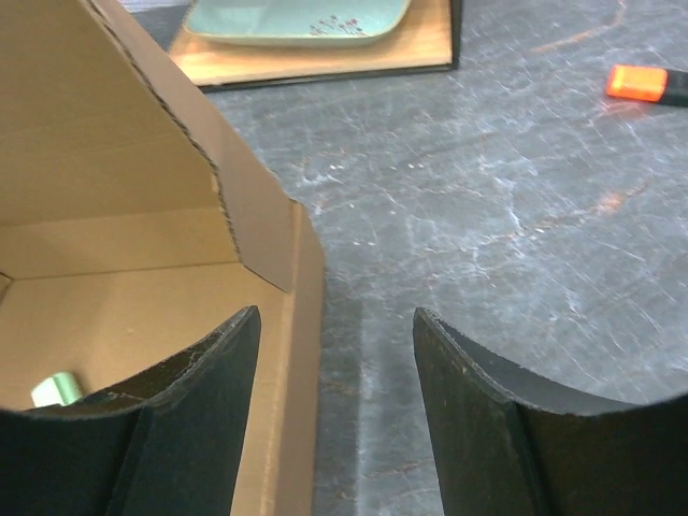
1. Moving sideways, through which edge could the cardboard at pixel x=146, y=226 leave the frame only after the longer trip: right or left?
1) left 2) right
2) right
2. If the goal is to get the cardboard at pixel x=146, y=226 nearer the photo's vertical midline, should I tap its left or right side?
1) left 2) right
1) left
